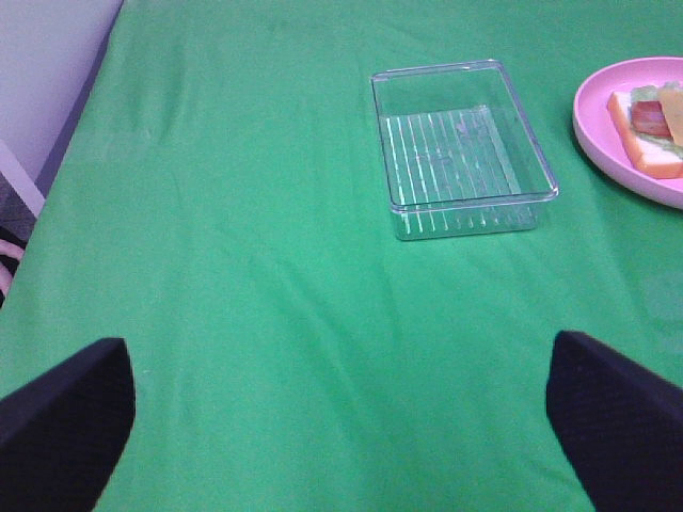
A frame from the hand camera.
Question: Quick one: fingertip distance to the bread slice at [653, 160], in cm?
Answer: 44.7cm

